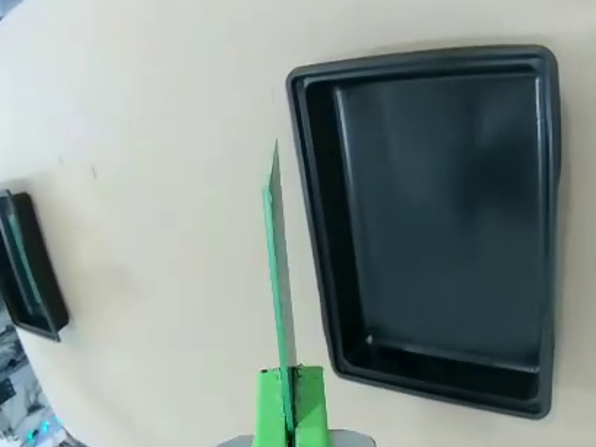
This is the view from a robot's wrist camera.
1. Between the spot at pixel <376, 381> and the spot at pixel <545, 181>, what's closest to the camera?
spot at pixel <545, 181>
2. depth of the spot at pixel <322, 92>
Measure in cm. Leave out the unit.
27.9
3. Can you see whether the spot at pixel <308, 50> or the spot at pixel <13, 76> is farther from the camera?
spot at pixel <13, 76>
4. Tell me the distance from the viewpoint to the spot at pixel <563, 370>. Measure in cm. Leave out the unit.
26.1
